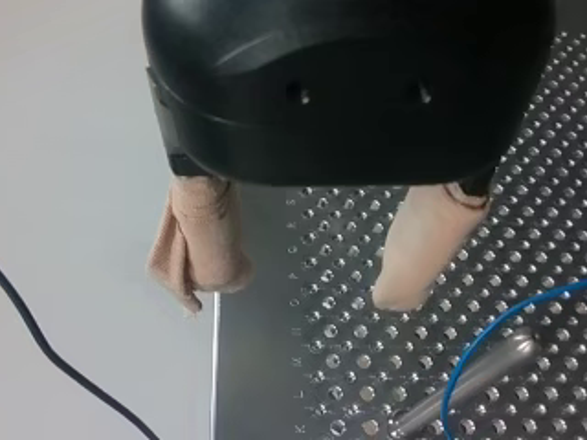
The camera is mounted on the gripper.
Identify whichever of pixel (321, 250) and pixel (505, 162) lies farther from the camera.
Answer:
pixel (505, 162)
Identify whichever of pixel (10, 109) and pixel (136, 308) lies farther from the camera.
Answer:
pixel (10, 109)
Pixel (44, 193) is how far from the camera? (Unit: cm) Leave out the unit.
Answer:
39.1
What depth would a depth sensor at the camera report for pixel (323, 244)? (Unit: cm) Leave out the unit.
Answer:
39.2
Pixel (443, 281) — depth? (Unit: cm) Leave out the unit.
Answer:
39.2
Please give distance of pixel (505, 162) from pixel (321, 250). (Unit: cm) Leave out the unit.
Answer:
17.8
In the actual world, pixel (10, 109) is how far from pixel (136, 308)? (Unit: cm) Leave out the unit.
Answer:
19.8
